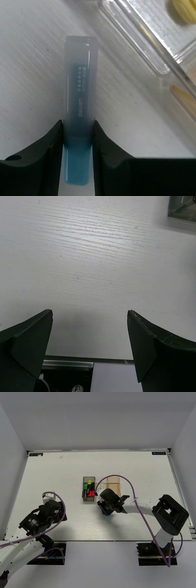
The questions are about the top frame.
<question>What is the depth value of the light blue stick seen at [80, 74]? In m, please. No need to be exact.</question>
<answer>About 0.12 metres</answer>
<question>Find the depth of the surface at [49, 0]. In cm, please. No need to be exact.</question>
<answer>About 12 centimetres</answer>
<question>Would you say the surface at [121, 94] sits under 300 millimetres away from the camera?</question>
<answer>Yes</answer>
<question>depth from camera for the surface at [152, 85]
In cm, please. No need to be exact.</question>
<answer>About 14 centimetres</answer>
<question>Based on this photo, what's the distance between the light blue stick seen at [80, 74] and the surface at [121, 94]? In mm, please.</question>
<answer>About 39 millimetres</answer>
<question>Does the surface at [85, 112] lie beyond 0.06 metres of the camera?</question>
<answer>Yes</answer>
